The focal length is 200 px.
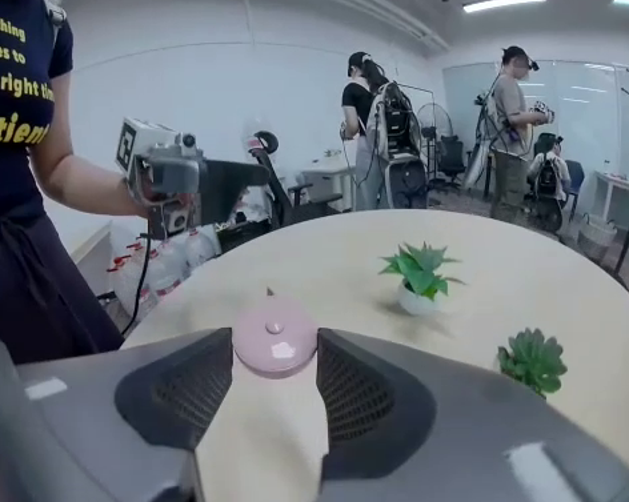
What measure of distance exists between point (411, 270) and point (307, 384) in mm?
188

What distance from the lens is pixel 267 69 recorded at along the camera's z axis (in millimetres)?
1517

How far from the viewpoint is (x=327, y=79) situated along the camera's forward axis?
1.891 metres

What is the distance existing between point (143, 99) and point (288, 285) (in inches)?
78.28

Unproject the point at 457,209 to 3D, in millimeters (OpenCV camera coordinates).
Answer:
(2075, -544, 2641)

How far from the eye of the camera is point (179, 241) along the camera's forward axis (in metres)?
1.435

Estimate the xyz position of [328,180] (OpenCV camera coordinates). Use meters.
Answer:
(0.147, -0.675, 1.879)

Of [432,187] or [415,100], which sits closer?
[415,100]

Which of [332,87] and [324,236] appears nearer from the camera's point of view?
[324,236]

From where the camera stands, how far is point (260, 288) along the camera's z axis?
37.7 centimetres

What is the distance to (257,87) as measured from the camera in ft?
5.028

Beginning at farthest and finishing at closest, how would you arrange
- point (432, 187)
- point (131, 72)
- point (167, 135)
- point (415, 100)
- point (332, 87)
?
1. point (432, 187)
2. point (415, 100)
3. point (332, 87)
4. point (131, 72)
5. point (167, 135)

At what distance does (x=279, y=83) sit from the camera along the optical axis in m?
1.626

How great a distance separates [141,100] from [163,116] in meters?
0.247

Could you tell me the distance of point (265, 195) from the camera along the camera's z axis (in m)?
1.628

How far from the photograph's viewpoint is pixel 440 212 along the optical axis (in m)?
0.632

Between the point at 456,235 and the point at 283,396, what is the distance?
0.532 meters

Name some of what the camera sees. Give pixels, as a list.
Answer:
- tape measure [276,341]
